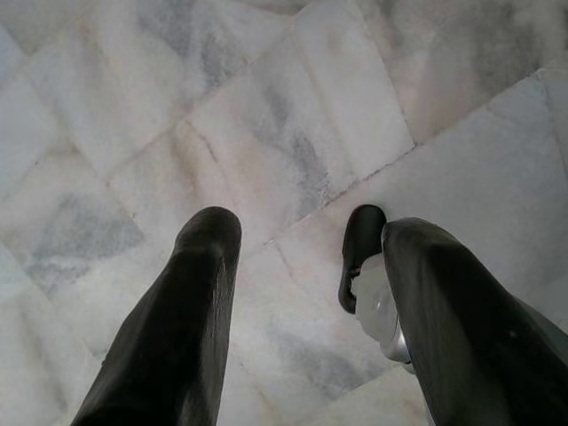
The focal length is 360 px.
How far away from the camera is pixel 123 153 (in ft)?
2.221

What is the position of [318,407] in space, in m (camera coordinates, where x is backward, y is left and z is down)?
(-0.694, -0.059, 0.374)

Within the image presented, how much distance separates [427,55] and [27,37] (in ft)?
2.403

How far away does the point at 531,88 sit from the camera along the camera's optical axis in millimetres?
605

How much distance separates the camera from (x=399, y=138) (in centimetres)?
62.6

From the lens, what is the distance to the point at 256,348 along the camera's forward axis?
69.1 cm

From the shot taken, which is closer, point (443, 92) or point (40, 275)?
point (443, 92)

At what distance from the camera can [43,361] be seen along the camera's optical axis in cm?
74.2

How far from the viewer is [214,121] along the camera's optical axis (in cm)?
65.2

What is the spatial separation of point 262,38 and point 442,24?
309 mm

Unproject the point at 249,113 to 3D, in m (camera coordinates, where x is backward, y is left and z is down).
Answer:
(-0.644, 0.067, -0.181)

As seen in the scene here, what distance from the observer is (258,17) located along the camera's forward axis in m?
0.628

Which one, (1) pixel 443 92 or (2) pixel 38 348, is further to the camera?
(2) pixel 38 348

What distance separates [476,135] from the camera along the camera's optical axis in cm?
61.7

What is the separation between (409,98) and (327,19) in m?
0.198

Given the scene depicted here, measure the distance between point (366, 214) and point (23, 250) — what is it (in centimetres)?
68.0

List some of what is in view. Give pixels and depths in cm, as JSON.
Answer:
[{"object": "marble floor", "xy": [133, 116], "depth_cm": 66.7}]
